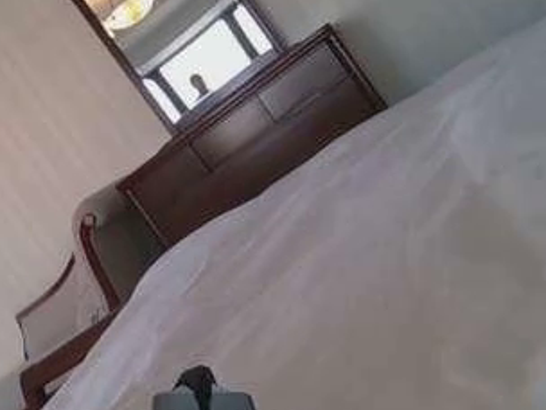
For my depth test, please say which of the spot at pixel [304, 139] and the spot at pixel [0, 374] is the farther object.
the spot at pixel [0, 374]

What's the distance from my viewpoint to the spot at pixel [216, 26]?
11.2 ft

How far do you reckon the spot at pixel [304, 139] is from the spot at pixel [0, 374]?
7.9 ft

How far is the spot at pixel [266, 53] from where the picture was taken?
11.2 ft

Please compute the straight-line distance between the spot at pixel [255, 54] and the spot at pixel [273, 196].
7.3 ft

